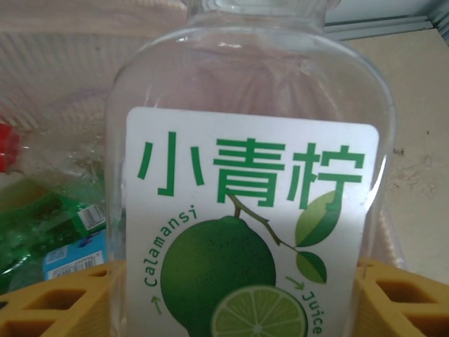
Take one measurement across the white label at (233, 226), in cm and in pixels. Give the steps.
Actual size ≈ 5.2 cm
Edge pixels: (126, 220), (361, 234)
Size in the image = √((361 - 126)² + (234 - 220)²) = 235 px
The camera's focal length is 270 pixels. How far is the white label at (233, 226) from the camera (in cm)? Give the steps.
Depth = focal length × actual size / size in the image = 270 × 5.2 / 235 = 6.0 cm
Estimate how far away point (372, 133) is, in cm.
5.7
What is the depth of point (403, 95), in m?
0.59
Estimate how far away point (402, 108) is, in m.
0.57
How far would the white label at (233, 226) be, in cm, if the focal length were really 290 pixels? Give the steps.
Depth = focal length × actual size / size in the image = 290 × 5.2 / 235 = 6.4 cm
